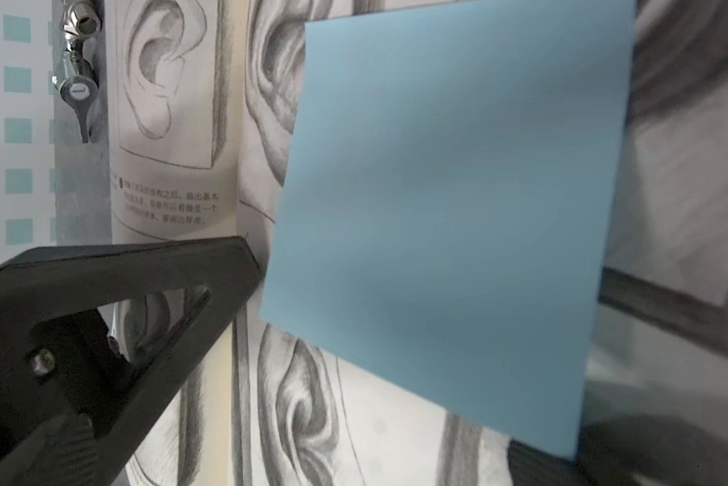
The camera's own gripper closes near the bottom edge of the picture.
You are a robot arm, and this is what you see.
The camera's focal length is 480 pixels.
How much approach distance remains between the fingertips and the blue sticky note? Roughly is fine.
Still 3 cm.
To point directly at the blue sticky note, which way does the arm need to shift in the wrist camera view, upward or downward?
Move up in the image.
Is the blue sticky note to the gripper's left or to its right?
For the blue sticky note, it's right.
